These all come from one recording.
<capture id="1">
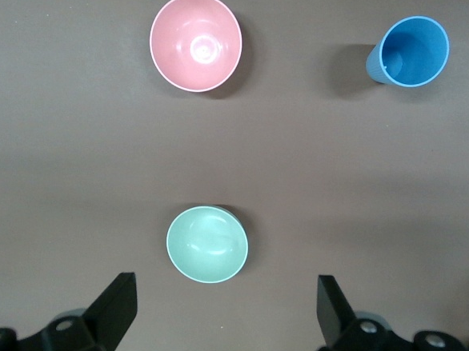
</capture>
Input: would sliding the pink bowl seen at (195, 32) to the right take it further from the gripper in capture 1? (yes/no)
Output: no
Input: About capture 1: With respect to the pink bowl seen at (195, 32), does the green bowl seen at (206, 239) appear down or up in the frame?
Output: down
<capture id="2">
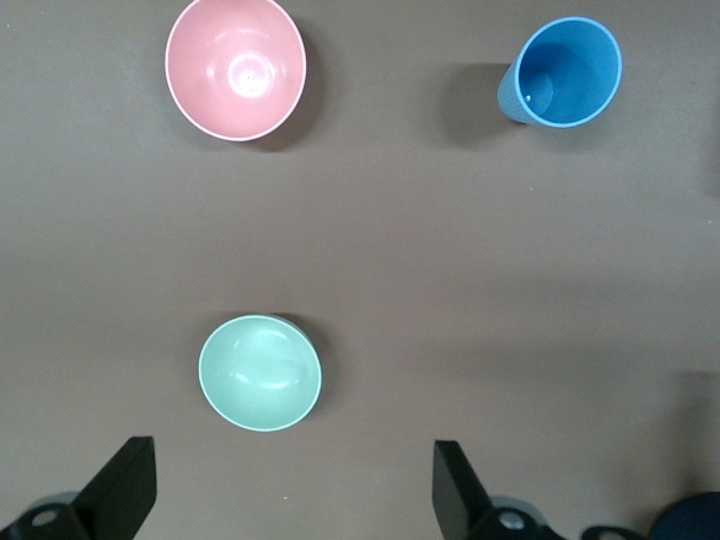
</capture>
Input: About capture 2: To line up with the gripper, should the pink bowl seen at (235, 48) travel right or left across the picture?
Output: right
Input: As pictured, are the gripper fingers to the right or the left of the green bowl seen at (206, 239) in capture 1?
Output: right
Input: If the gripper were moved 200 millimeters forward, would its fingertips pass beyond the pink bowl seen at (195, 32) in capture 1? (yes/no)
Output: no
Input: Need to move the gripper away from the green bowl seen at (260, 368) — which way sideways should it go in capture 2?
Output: right
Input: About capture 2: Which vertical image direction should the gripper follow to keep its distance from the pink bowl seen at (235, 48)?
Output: down
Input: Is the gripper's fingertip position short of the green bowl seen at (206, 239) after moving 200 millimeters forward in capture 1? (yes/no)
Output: yes
